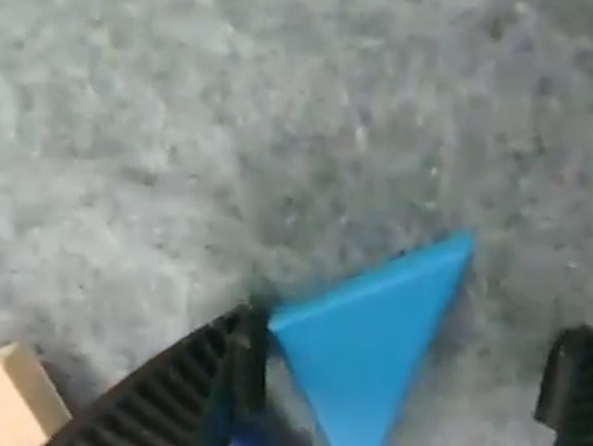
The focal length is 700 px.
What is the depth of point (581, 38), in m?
0.104
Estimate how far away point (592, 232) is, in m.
0.112
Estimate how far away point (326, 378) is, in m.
0.117
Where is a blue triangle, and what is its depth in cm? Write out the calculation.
Pixel: (353, 342)
Opposite edges: (286, 305), (415, 366)
Size in pixels = sqrt((415 - 286)**2 + (366 - 305)**2) = 143 px
Actual size ~ 2.3 cm
Distance from the camera = focal length * actual size / size in pixels = 700 * 2.3 / 143 = 11.3 cm
